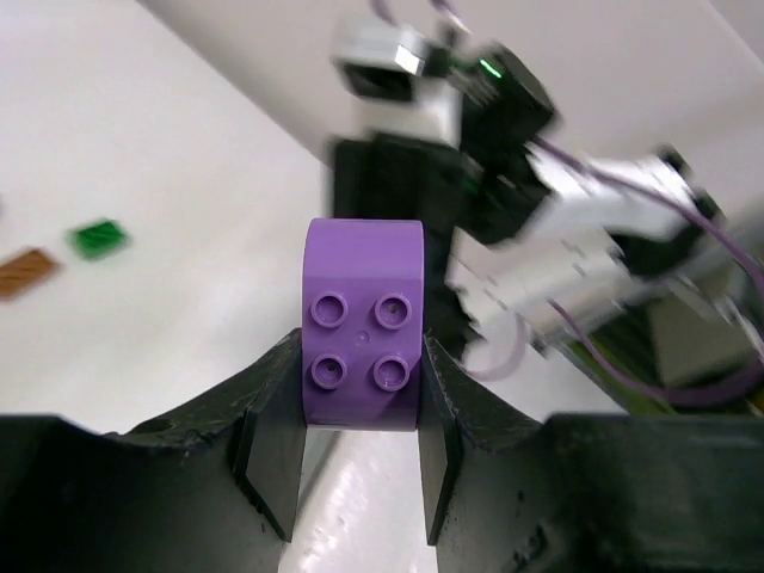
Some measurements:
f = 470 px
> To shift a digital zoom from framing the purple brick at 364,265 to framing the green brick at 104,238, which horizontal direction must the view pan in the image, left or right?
left
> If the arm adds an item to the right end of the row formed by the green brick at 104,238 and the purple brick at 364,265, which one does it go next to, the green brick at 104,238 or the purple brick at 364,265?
the purple brick
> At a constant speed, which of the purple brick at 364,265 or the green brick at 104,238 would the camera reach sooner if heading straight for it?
the purple brick
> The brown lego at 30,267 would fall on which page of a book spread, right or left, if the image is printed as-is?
left
